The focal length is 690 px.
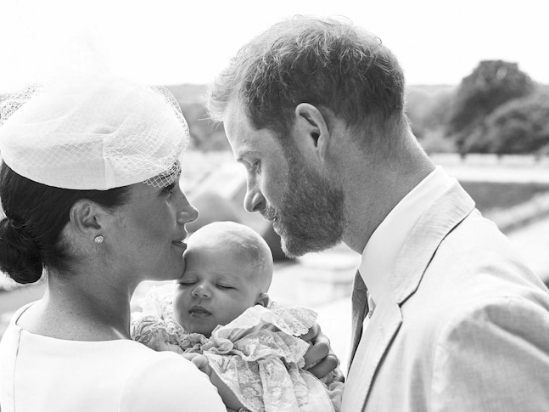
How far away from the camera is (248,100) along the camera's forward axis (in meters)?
1.82

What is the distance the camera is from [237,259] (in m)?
2.05

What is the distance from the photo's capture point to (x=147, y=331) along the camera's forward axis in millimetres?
1862

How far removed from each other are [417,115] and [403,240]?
5199cm

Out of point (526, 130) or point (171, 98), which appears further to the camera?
point (526, 130)

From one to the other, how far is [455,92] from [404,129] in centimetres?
4802

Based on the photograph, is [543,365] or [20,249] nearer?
[543,365]

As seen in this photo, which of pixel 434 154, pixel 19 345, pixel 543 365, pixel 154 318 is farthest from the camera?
pixel 434 154

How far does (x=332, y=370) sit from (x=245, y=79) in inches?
33.8

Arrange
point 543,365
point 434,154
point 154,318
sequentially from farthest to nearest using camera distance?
point 434,154 → point 154,318 → point 543,365

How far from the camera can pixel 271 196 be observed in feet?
6.11

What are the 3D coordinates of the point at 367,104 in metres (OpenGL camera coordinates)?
(0.23, 0.25, -1.73)

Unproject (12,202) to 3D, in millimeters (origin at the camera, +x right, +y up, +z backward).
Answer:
(-638, 8, -1645)

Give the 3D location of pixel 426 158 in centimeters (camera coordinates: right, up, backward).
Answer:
(39, 12, -178)

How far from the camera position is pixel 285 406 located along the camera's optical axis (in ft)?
5.63

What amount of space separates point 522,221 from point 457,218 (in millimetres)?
15450

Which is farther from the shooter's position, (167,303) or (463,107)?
(463,107)

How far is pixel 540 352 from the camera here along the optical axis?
1315mm

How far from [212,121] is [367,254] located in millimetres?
658

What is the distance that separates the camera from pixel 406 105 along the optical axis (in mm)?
1823

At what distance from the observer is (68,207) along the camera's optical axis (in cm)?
161

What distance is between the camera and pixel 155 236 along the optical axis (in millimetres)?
1719

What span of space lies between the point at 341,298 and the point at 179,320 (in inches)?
267
